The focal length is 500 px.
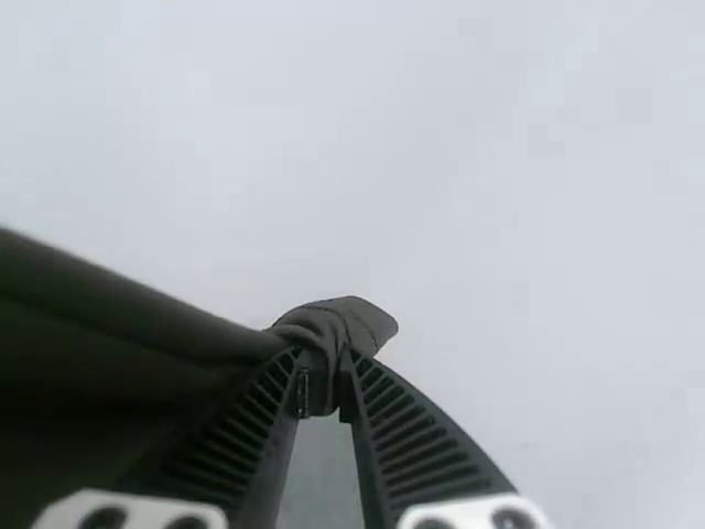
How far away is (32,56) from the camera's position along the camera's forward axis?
44.2 cm

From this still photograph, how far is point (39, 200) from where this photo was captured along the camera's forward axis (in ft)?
1.59

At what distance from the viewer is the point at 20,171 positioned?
478 mm

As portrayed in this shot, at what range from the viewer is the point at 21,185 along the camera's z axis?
48.3 centimetres

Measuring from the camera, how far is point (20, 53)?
17.25 inches
